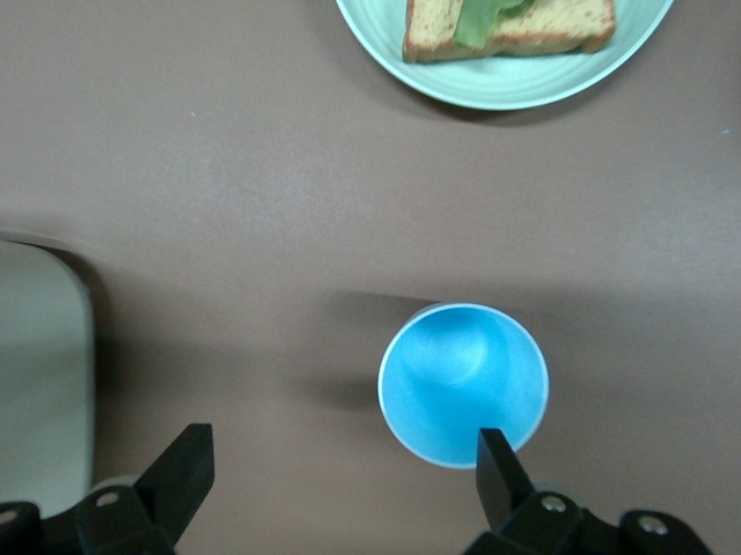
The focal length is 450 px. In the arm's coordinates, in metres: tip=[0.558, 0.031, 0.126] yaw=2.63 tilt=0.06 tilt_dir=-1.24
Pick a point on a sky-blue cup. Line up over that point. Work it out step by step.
Sky-blue cup: pixel (464, 370)
Where the gripper would land: (367, 369)
Error right in the image ≈ 0.062 m
Error up in the image ≈ 0.000 m
Image right, in the arm's axes = (cos(yaw), sin(yaw)) = (cos(2.63), sin(2.63)) = (-0.872, 0.490)
Image up, in the arm's axes = (-sin(yaw), cos(yaw)) = (-0.490, -0.872)
Move = error right × image right + error up × image up = 0.062 × (-0.872, 0.490) + 0.000 × (-0.490, -0.872) = (-0.054, 0.030) m
New position = tip + move = (0.558, 0.031) + (-0.054, 0.030) = (0.504, 0.061) m
Distance to move = √((-0.054)² + 0.030²) = 0.062 m
Lined up to begin with (within 0.02 m)? 0.062 ≥ 0.02, so no
